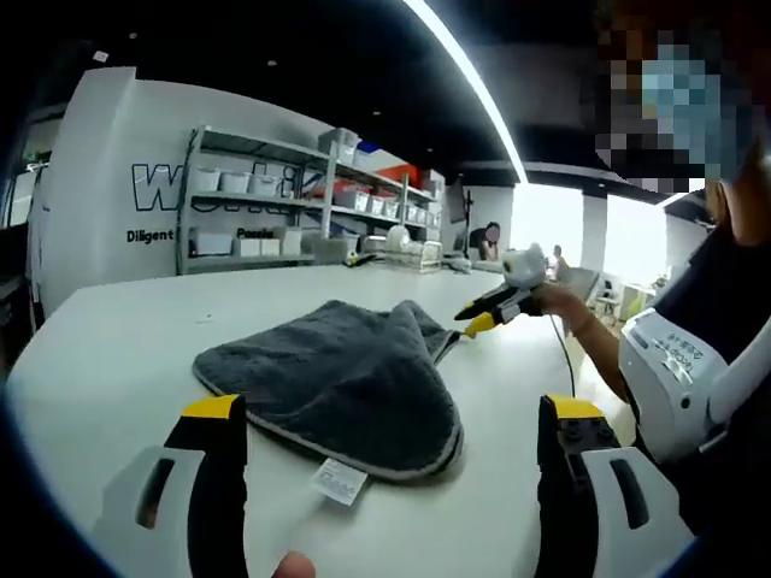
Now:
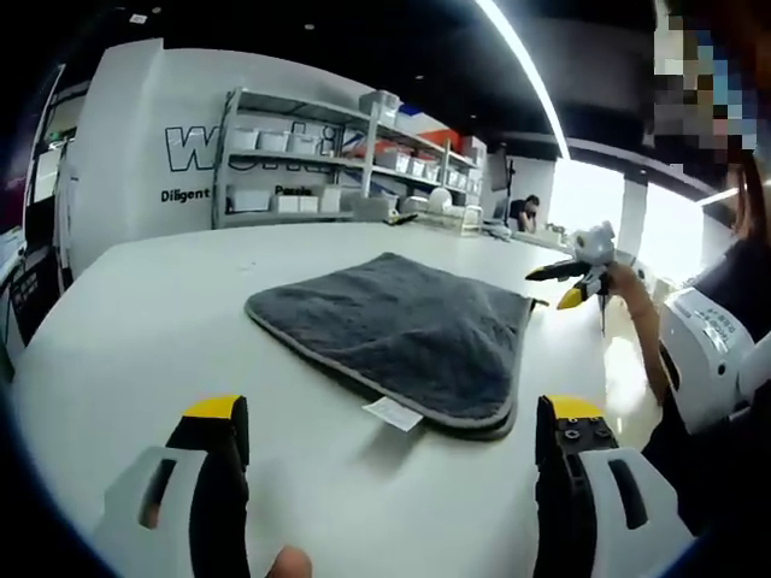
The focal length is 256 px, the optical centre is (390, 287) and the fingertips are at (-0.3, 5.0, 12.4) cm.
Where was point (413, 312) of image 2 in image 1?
[355, 363]
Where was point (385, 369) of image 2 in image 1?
[326, 429]
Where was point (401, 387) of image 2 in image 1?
[343, 445]
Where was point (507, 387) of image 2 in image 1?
[446, 430]
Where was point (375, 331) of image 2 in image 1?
[317, 388]
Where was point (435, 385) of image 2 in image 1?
[376, 439]
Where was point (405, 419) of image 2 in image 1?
[349, 484]
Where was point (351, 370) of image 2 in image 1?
[292, 433]
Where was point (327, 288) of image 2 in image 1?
[270, 344]
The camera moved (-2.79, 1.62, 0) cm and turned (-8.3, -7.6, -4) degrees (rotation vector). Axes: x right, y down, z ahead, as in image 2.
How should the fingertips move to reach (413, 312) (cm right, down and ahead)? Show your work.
Match in image 1: (355, 363)
Lens distortion: too large to triangulate
Depth ~ 31.1 cm
Right of the camera = (x - centre x) * depth / focal length = (413 - 390) * 31.1 / 256 = 2.8 cm
Down from the camera = (y - centre y) * depth / focal length = (312 - 287) * 31.1 / 256 = 3.0 cm
Offset = (right, down, depth) - fingertips = (2.8, 3.0, 31.1) - (-0.3, 5.0, 12.4) = (3.1, -2.0, 18.7) cm
Would the fingertips close on that exact spot? no
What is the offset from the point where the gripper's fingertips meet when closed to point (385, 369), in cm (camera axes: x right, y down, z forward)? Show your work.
Match in image 1: (326, 429)
Lens distortion: too large to triangulate
Depth ~ 19.6 cm
Right of the camera ~ -0.4 cm
Down from the camera ~ 6.5 cm
Offset = (right, down, depth) - fingertips = (-0.4, 6.5, 19.6) - (-0.3, 5.0, 12.4) = (-0.1, 1.5, 7.2) cm
Would the fingertips close on that exact spot? no
